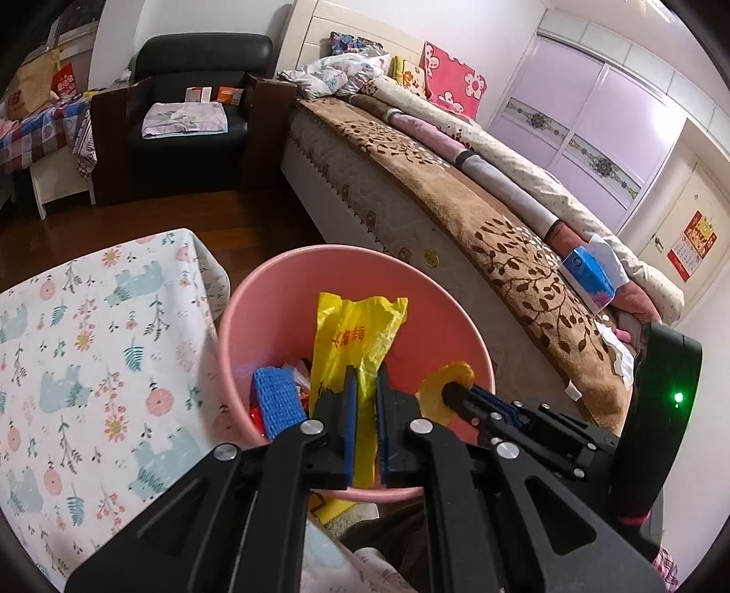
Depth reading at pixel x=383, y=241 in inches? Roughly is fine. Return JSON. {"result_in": 28}
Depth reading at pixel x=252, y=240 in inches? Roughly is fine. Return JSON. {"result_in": 38}
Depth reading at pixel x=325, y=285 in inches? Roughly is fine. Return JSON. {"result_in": 11}
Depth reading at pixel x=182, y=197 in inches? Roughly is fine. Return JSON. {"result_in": 39}
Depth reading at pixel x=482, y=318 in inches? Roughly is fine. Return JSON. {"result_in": 20}
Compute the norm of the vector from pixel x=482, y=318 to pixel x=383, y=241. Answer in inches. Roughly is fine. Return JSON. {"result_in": 13}
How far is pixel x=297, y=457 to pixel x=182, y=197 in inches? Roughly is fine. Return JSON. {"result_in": 52}
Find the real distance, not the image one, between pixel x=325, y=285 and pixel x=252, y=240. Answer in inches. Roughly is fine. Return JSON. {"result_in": 32}
